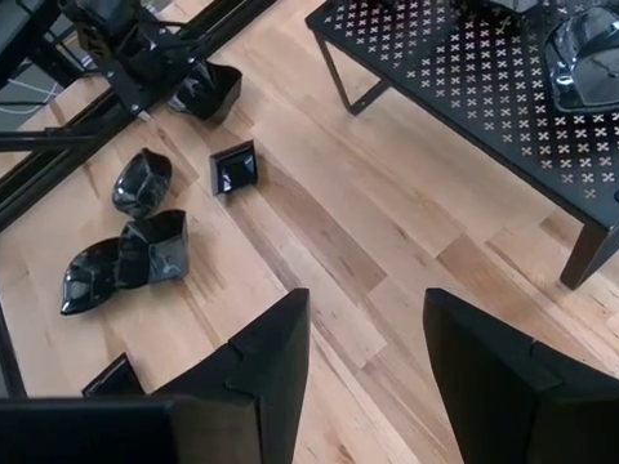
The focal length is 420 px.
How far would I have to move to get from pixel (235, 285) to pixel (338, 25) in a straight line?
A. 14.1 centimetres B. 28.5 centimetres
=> B.
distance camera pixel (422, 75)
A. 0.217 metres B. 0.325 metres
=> B.
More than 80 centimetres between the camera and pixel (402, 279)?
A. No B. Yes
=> A.
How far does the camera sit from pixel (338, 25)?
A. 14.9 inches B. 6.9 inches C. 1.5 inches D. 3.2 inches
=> A.
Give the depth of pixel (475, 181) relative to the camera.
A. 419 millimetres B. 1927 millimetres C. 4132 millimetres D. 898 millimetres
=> A.
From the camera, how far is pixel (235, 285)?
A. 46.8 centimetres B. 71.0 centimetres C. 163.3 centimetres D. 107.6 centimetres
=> A.
